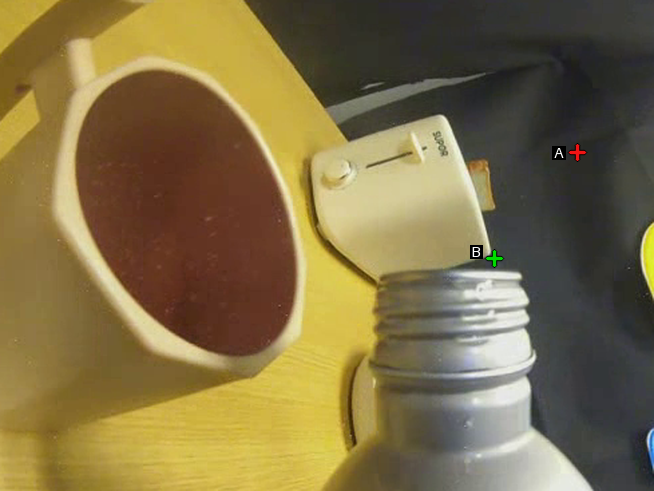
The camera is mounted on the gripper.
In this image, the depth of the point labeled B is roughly 688 mm.
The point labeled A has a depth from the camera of 737 mm.
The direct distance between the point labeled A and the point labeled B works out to 316 mm.
